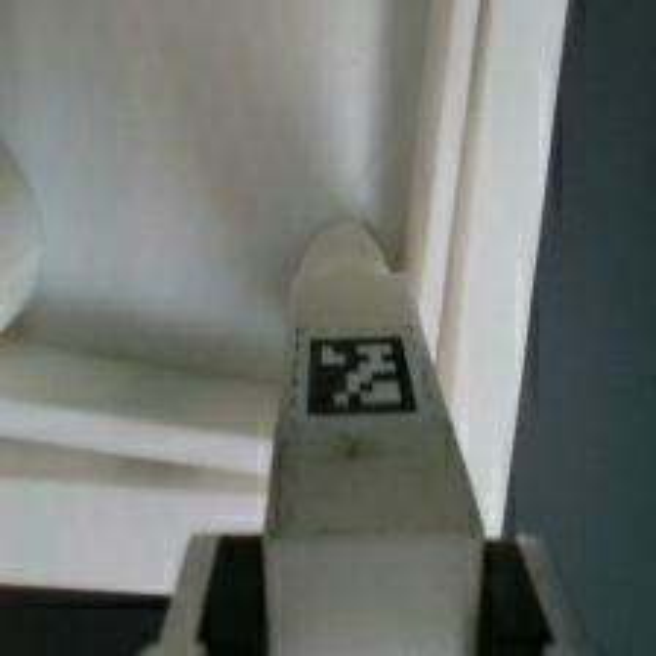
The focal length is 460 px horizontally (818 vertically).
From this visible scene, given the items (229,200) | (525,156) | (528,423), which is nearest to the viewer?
(525,156)

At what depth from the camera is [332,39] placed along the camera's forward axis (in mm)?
145

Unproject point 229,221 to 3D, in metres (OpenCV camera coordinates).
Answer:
(-0.034, -0.019, 0.152)

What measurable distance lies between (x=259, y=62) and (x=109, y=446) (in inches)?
3.18

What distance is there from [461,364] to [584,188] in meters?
0.064

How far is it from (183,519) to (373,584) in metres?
0.094

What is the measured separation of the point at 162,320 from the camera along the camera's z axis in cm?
15.5

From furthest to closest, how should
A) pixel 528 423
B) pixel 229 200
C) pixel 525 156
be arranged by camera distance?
pixel 528 423 > pixel 229 200 > pixel 525 156

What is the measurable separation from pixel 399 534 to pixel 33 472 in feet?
0.405

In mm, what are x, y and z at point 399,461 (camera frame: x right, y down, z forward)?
(11, 12, 73)

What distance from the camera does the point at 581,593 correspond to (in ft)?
0.624

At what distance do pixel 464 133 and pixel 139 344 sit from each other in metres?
0.110

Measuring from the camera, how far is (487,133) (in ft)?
0.416

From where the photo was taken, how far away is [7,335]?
5.97 inches

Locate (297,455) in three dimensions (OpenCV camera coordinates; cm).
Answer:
(-0.6, 1.2, 7.4)

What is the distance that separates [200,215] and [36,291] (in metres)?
0.055

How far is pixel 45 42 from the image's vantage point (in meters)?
0.138

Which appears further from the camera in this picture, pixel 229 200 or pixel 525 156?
pixel 229 200

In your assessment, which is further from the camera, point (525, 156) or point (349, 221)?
point (349, 221)

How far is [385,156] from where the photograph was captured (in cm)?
15.2

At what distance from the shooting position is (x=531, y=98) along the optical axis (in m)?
0.126

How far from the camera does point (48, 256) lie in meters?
0.149
